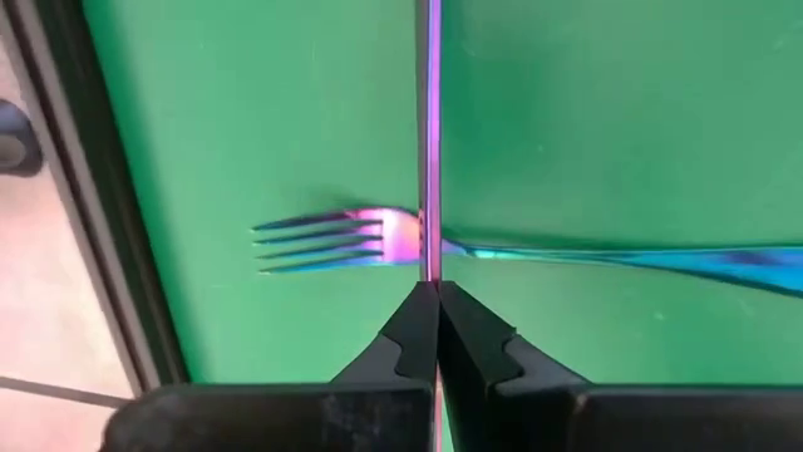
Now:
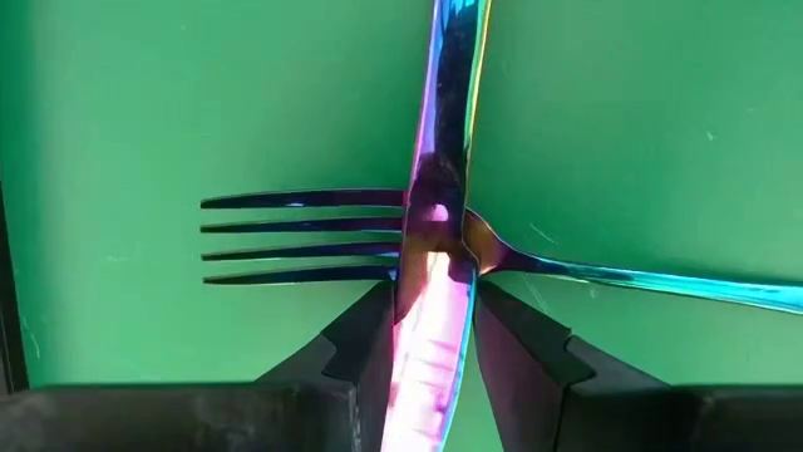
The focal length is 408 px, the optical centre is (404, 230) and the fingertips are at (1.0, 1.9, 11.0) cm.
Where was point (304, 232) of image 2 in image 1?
[319, 239]
